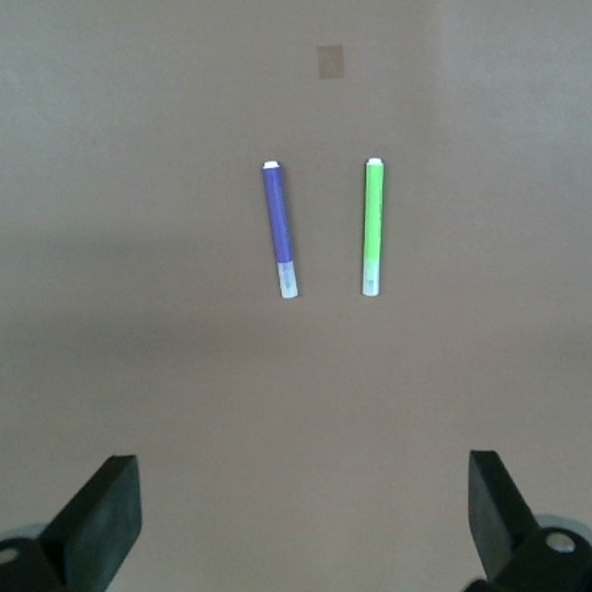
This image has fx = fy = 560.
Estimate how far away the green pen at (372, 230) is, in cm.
54.8
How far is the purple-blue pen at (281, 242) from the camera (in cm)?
54.8
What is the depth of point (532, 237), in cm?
54.6
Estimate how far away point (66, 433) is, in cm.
57.9
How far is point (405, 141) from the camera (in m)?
0.530
